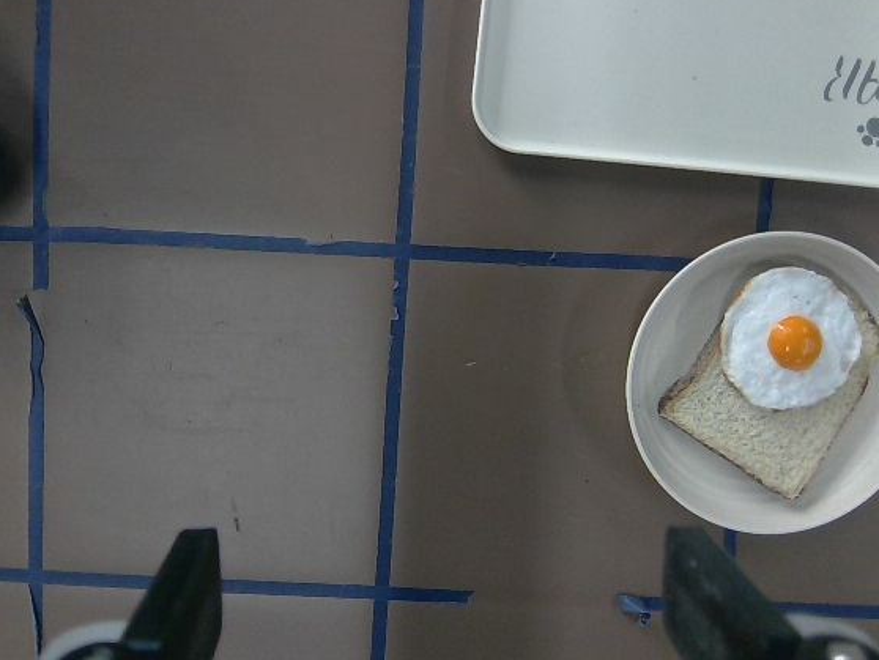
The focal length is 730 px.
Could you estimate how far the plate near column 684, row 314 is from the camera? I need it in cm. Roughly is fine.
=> 49 centimeters
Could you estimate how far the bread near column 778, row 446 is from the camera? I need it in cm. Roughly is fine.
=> 48 centimeters
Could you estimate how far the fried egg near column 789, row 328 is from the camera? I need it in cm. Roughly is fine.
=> 46 centimeters
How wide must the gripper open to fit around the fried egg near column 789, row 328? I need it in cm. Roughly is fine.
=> 9 centimeters
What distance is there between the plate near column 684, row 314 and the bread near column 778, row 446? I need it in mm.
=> 106 millimeters
